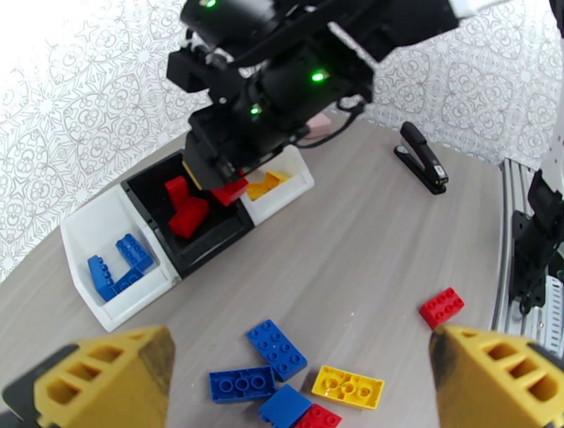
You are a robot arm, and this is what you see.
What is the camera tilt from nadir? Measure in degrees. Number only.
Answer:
46
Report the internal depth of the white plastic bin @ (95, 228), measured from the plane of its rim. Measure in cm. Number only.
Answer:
7.6
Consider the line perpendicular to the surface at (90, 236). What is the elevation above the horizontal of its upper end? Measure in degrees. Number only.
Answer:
2
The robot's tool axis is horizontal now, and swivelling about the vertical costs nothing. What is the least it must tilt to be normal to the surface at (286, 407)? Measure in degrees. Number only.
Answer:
89
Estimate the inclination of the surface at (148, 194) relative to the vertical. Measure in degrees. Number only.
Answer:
2
